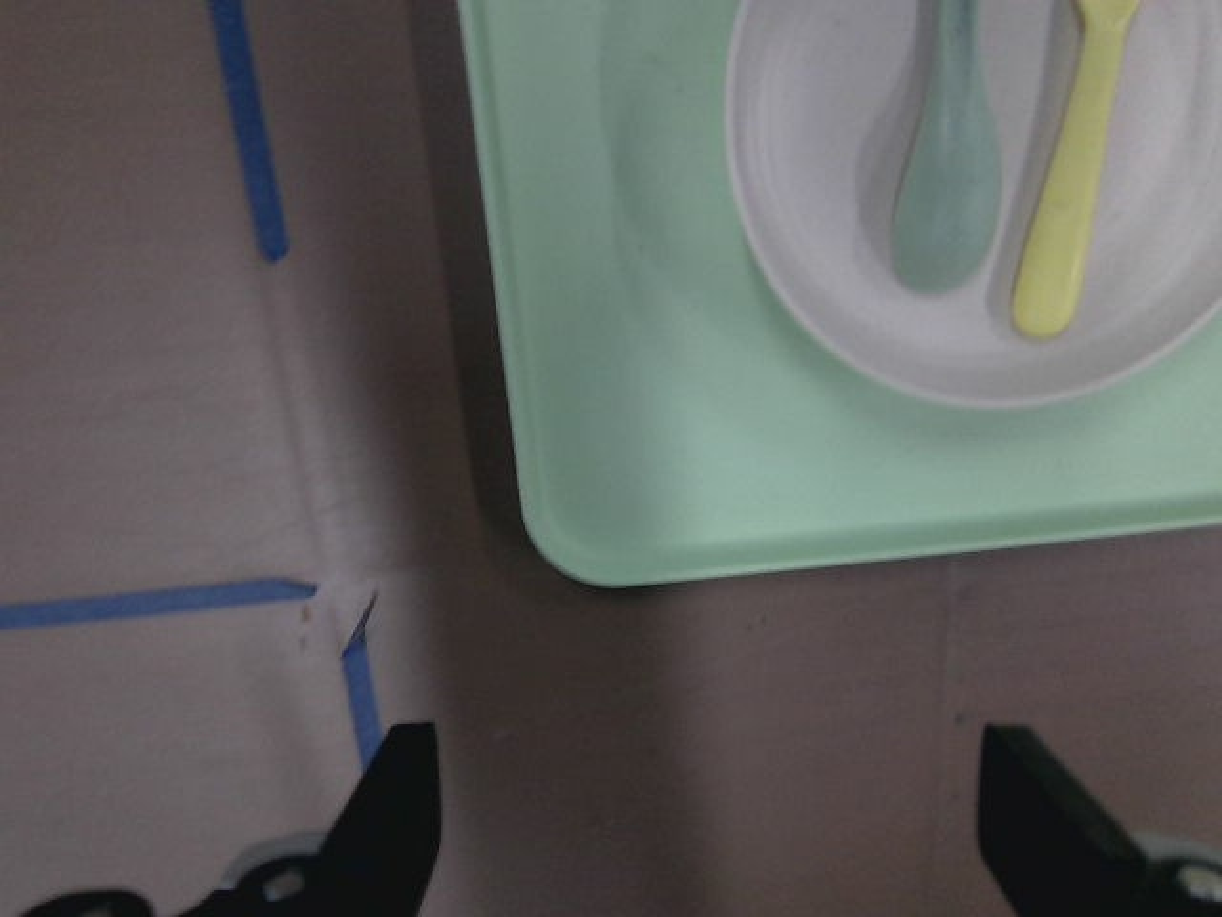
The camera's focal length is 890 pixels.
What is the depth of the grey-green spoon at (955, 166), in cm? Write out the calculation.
Actual span ≈ 8.4 cm
Opposite edges: (930, 293), (979, 54)
Apparent span = √((979 - 930)² + (293 - 54)²) = 244 px
Distance = focal length · actual span / apparent span = 890 · 8.4 / 244 = 30.6 cm
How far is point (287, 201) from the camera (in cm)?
29.9
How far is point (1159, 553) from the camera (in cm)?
38.3
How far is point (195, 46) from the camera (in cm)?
28.2
